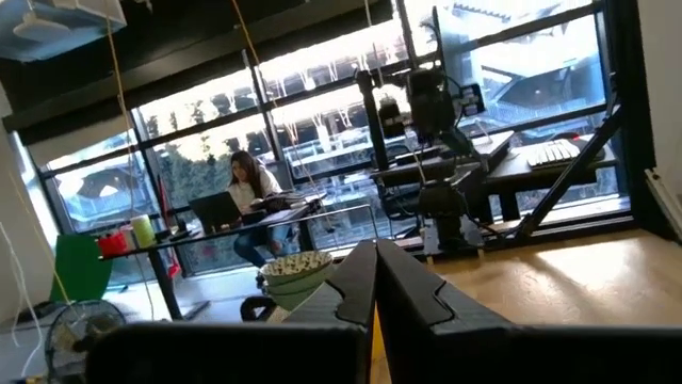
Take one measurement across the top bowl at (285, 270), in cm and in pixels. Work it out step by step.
True size: about 11.7 cm
Edge pixels: (263, 277), (330, 254)
Apparent size = sqrt((330 - 263)^2 + (277 - 254)^2) = 71 px
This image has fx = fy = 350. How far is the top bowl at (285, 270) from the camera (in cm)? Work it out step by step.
Distance from the camera = focal length * true size / apparent size = 350 * 11.7 / 71 = 57.7 cm
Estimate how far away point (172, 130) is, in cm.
368.4
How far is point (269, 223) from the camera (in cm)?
216.5
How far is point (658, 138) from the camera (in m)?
0.620
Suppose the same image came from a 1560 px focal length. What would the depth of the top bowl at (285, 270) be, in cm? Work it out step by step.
Distance from the camera = focal length * true size / apparent size = 1560 * 11.7 / 71 = 257.1 cm
